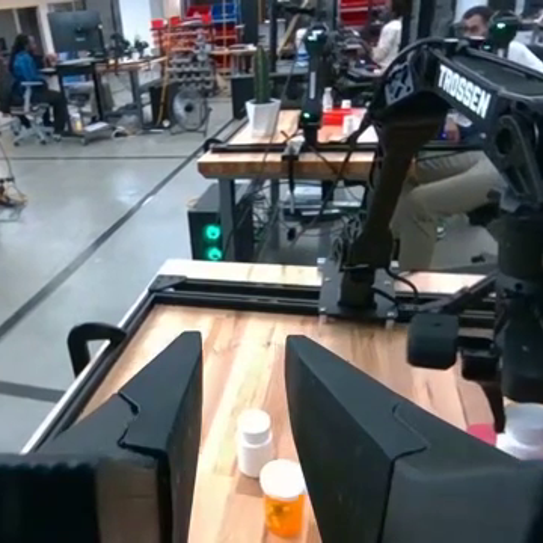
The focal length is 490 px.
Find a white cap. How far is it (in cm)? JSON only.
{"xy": [281, 475], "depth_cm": 48.0}
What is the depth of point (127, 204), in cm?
419.0
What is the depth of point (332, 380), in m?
0.082
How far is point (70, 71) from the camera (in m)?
5.902
